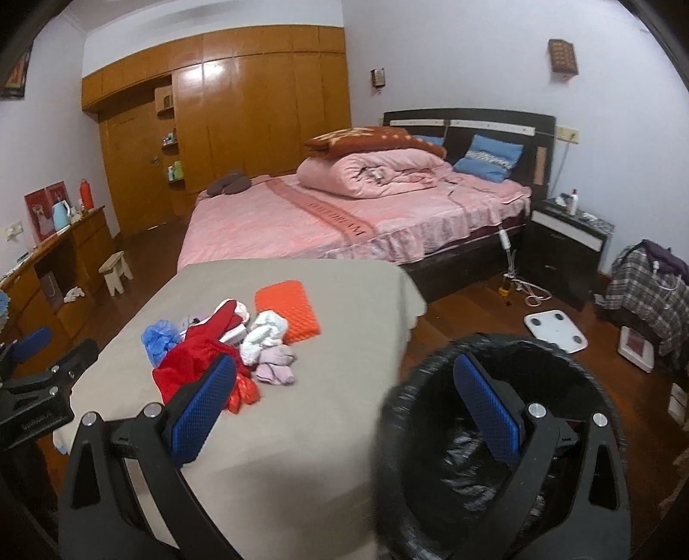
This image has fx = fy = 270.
Can you tell if the spot at pixel 244,345 is more than 10 cm away from the camera? Answer yes or no.
yes
Can you tell if the spot at pixel 272,122 is more than 200 cm away from the camera? Answer yes or no.
yes
Can you tell if the spot at pixel 315,276 is more than 70 cm away from the camera? Answer yes or no.
no
Can you tell if the spot at pixel 391,222 is more than 200 cm away from the camera? Answer yes or no.
no
Can you tell if the spot at pixel 420,113 is more than 110 cm away from the camera? Answer yes or no.
yes
